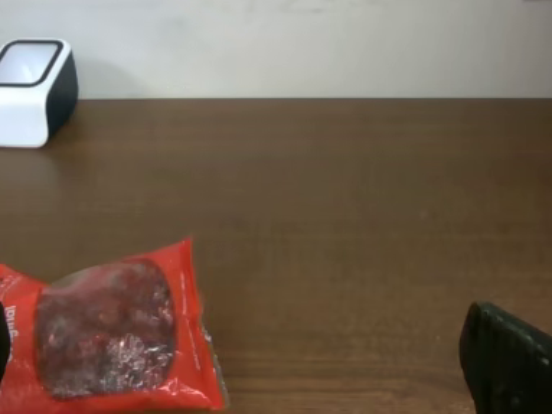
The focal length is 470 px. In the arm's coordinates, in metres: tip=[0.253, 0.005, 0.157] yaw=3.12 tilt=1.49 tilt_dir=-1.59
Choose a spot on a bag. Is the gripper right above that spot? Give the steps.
Bag: at (110, 355)
Going straight down, the gripper lands: below the image
Offset right in the image ≈ -0.068 m
Offset up in the image ≈ 0.096 m
Image right, in the arm's axes = (cos(yaw), sin(yaw)) = (cos(3.12), sin(3.12)) = (-1.000, 0.022)
Image up, in the arm's axes = (-sin(yaw), cos(yaw)) = (-0.022, -1.000)
Move = offset right × image right + offset up × image up = -0.068 × (-1.000, 0.022) + 0.096 × (-0.022, -1.000) = (0.066, -0.097) m
Target = tip + move = (0.253, 0.005) + (0.066, -0.097) = (0.319, -0.092) m
Length of the move = √(0.066² + (-0.097)²) = 0.117 m
Lined up (within 0.02 m)? 0.117 ≥ 0.02, so no
